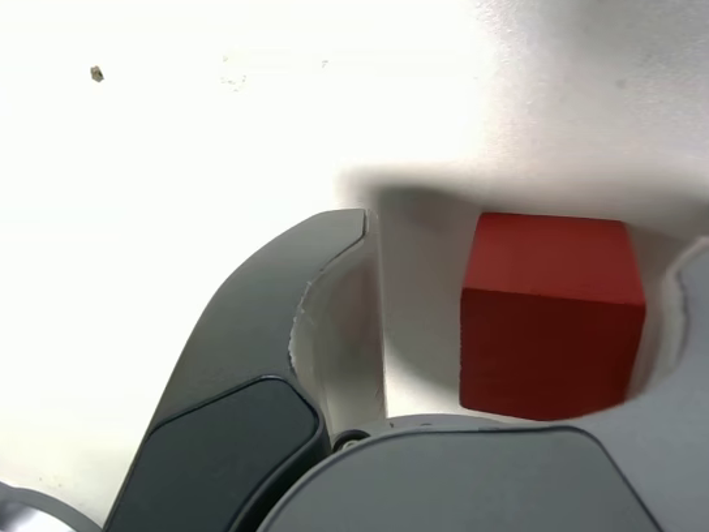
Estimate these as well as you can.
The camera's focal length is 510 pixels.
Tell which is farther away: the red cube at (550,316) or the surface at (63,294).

The farther one is the surface at (63,294).

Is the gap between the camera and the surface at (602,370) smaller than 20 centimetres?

yes

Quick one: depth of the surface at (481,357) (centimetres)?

Its depth is about 12.2 centimetres.

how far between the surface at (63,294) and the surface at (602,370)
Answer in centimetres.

Roughly 22.6 centimetres.

